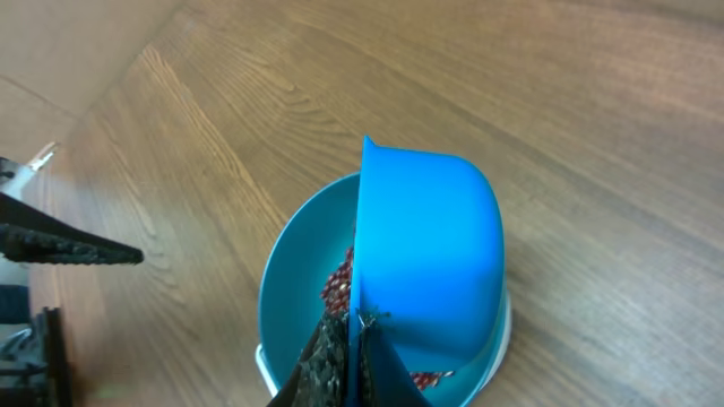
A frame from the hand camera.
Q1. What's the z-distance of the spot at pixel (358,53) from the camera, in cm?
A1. Looking through the camera, the spot at pixel (358,53) is about 46.9 cm away.

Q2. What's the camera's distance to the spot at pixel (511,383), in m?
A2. The spot at pixel (511,383) lies at roughly 0.263 m from the camera.

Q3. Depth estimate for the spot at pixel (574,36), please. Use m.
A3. From the lens, the spot at pixel (574,36) is about 0.344 m away.

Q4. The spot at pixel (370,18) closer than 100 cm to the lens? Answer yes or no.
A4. yes

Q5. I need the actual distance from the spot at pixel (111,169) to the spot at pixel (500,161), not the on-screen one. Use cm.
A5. In the real scene, the spot at pixel (111,169) and the spot at pixel (500,161) are separated by 65.0 cm, point to point.

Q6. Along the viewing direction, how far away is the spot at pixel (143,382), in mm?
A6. The camera sees the spot at pixel (143,382) at a depth of 423 mm.

